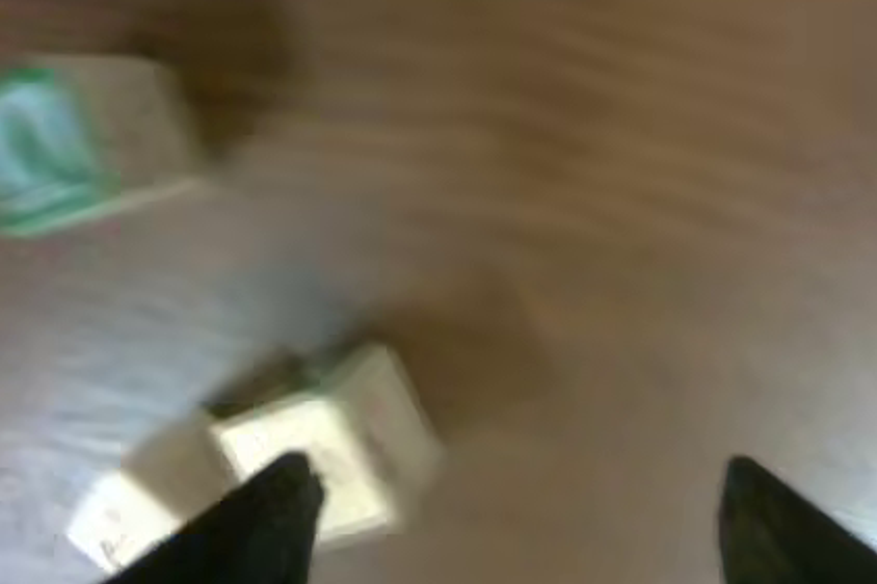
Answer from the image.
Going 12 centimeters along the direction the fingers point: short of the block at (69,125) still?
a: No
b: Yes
a
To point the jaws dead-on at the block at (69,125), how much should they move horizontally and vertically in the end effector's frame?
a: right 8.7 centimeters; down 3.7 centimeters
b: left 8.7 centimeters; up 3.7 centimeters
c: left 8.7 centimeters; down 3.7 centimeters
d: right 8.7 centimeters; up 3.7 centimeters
b
